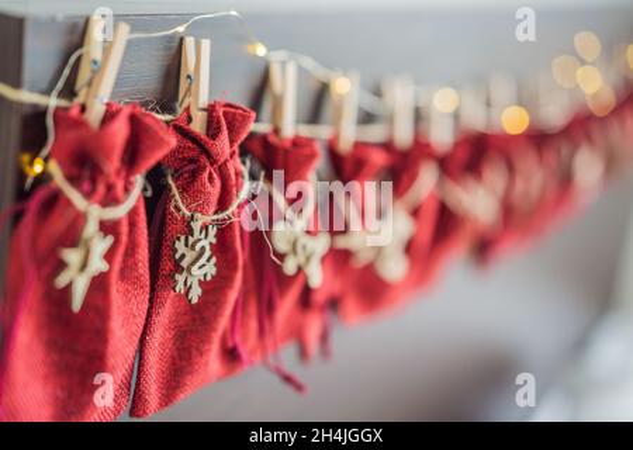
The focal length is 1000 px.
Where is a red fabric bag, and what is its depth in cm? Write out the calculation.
Pixel: (173, 311)
Edge pixels: (165, 407), (221, 103)
Apparent size = sqrt((221 - 165)^2 + (407 - 103)^2) = 309 px
True size: about 14.0 cm
Distance = focal length * true size / apparent size = 1000 * 14.0 / 309 = 45.3 cm
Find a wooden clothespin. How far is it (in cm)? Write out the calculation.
Pixel: (106, 76)
Edge pixels: (90, 124), (124, 23)
Apparent size = sqrt((124 - 90)^2 + (124 - 23)^2) = 107 px
True size: about 4.4 cm
Distance = focal length * true size / apparent size = 1000 * 4.4 / 107 = 41.1 cm
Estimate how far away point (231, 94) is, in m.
0.47
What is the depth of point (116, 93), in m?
0.42
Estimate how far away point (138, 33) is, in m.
0.43
